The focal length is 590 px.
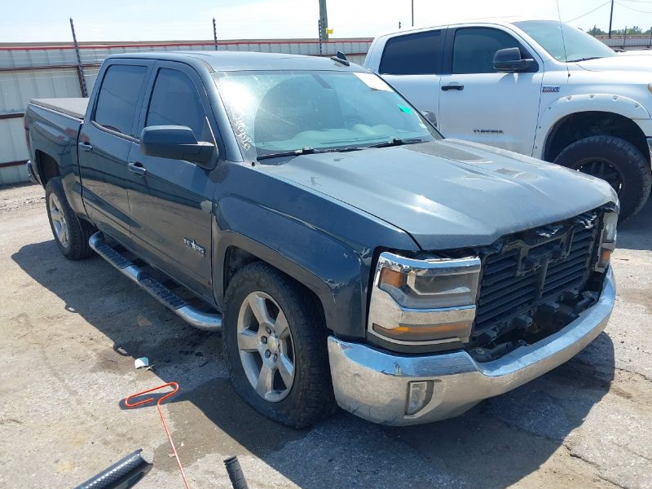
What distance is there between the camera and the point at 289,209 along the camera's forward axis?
2835mm

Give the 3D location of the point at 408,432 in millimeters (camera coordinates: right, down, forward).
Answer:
(420, 954, 3000)

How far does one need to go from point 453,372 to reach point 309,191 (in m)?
1.06

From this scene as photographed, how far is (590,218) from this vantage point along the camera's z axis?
3.08m

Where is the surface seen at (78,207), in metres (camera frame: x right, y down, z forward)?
(-2.19, -0.33, 5.26)

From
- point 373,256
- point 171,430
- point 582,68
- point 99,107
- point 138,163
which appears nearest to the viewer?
point 373,256

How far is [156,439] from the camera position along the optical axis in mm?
3039

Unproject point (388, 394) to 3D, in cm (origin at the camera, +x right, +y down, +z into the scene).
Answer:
(26, 63, 249)

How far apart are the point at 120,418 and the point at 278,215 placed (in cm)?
145

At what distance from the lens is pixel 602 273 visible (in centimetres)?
341

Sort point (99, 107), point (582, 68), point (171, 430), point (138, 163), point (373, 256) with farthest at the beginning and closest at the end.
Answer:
point (582, 68), point (99, 107), point (138, 163), point (171, 430), point (373, 256)

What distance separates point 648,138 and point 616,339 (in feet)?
8.72

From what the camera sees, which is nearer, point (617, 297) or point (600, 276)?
point (600, 276)

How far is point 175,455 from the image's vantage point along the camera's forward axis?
2.89 m

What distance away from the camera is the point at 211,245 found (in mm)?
3335

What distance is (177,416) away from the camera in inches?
127

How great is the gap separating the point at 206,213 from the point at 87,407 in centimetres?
129

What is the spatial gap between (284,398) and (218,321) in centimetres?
73

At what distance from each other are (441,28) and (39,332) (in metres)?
5.40

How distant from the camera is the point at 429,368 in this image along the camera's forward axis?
2461 millimetres

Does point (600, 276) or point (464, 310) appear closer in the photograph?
point (464, 310)

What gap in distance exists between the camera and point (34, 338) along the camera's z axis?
4.28m

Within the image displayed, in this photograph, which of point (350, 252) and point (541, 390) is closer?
point (350, 252)
